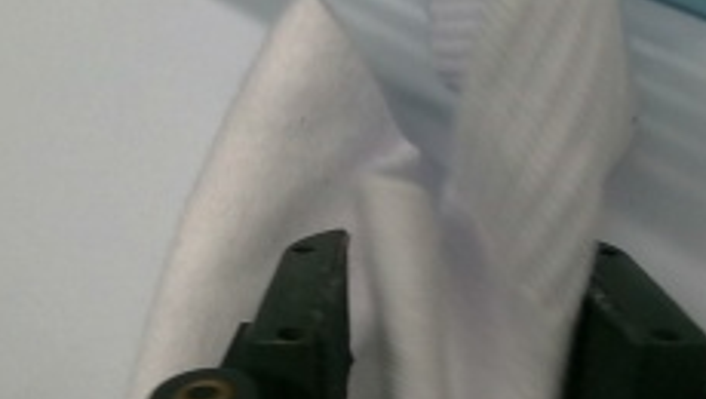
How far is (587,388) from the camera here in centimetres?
8.2

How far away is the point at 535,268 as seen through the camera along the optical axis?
0.296ft

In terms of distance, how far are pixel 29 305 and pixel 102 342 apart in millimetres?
23

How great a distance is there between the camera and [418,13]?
0.16 m

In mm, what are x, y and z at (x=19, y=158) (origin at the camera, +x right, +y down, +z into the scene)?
(-85, -10, 178)

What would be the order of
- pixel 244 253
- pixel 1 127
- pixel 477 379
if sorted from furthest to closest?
pixel 1 127
pixel 244 253
pixel 477 379

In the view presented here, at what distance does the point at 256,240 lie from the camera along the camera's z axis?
123mm

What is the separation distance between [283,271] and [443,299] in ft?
0.08

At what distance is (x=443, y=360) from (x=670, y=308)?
0.03m

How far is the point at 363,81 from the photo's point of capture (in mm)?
136

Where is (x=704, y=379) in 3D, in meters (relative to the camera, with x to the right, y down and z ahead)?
(0.039, 0.020, 0.069)

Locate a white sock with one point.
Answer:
(483, 277)

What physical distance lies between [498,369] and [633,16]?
0.09m

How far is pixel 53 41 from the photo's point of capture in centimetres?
19.3

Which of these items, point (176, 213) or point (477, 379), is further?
point (176, 213)

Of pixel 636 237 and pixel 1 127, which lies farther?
pixel 1 127

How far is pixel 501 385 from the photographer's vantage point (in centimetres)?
9.0

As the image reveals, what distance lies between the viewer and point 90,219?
0.534 ft
